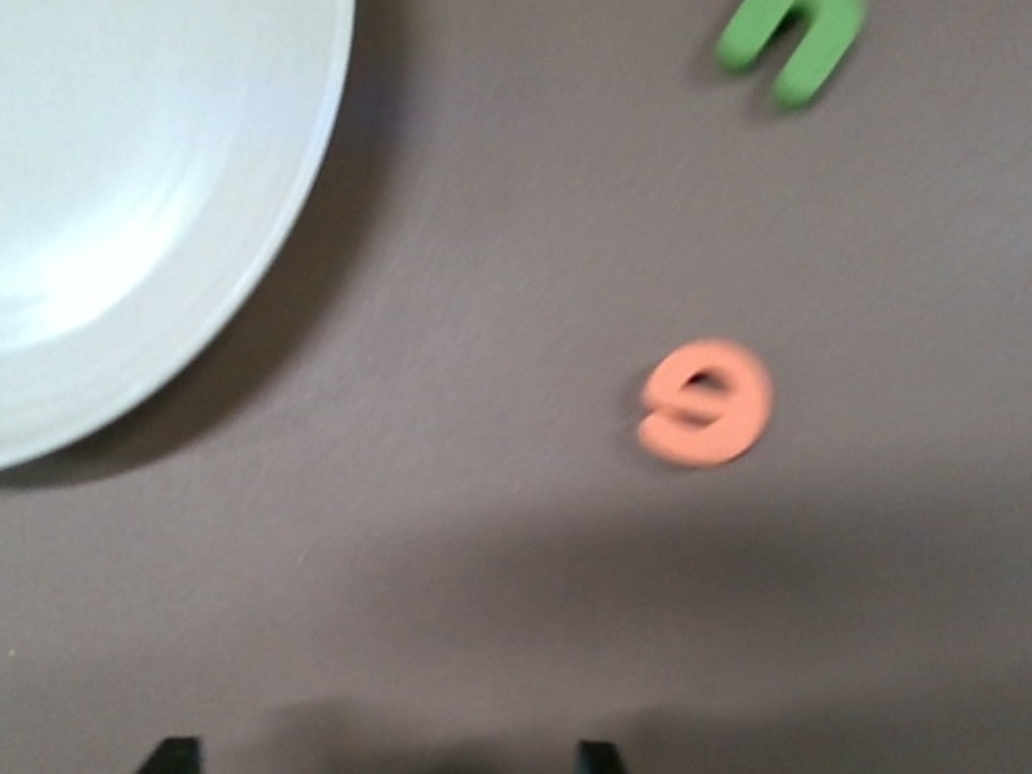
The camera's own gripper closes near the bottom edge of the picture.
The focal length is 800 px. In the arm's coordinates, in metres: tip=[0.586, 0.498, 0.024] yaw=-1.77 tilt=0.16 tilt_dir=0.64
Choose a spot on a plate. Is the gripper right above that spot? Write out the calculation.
Plate: at (44, 183)
Spot straight below the gripper: (413, 734)
Error right in the picture ~ -0.088 m
Error up in the picture ~ 0.133 m
Picture right, in the arm's axes = (cos(yaw), sin(yaw)) = (cos(-1.77), sin(-1.77)) = (-0.198, -0.980)
Picture up, in the arm's axes = (-sin(yaw), cos(yaw)) = (0.980, -0.198)
Move = error right * picture right + error up * picture up = -0.088 * (-0.198, -0.980) + 0.133 * (0.980, -0.198) = (0.148, 0.060) m
New position = tip + move = (0.586, 0.498) + (0.148, 0.060) = (0.734, 0.558) m
Length of the move = sqrt(0.148**2 + 0.060**2) = 0.160 m
Lined up (within 0.02 m)? 0.160 >= 0.02, so no
